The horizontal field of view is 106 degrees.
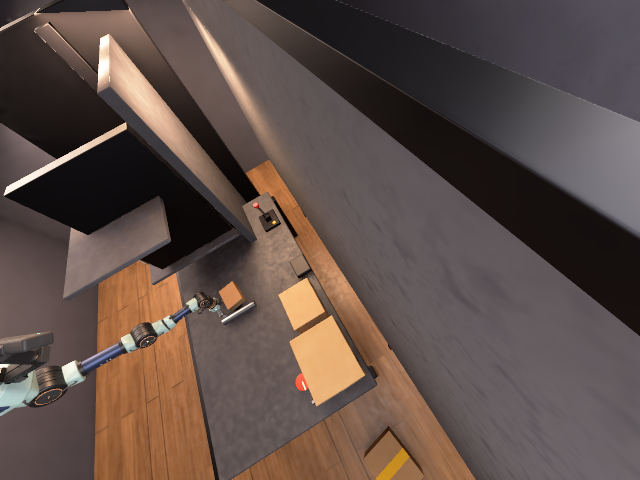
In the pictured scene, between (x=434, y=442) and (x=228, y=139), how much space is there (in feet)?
12.32

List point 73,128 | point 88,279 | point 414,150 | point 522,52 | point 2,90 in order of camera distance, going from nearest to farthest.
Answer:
point 414,150 → point 522,52 → point 88,279 → point 2,90 → point 73,128

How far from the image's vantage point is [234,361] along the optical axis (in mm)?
1611

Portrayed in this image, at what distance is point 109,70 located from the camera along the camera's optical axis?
104.8 cm

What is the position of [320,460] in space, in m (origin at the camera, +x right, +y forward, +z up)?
(0.004, 1.857, -1.705)

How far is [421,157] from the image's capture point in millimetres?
202

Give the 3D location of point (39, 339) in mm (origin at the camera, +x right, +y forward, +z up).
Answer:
(-935, 801, -332)

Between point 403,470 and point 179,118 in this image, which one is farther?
point 179,118

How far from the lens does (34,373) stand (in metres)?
0.98

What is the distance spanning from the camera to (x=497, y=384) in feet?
1.04

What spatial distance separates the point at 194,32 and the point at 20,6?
1.16m

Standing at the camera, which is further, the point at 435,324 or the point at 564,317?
the point at 435,324

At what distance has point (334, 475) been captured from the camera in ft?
5.89

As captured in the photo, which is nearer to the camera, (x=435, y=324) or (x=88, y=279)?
(x=435, y=324)

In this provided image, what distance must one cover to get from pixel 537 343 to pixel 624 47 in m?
1.12

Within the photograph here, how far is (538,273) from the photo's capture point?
157 millimetres

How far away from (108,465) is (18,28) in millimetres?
3289

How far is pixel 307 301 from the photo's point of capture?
1524 millimetres

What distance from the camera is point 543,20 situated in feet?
2.79

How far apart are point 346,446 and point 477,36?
267.3 cm

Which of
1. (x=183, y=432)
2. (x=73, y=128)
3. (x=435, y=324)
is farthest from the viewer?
(x=183, y=432)

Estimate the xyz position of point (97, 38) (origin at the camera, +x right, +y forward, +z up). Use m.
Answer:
(-1.246, 1.345, 1.128)

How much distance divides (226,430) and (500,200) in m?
1.85
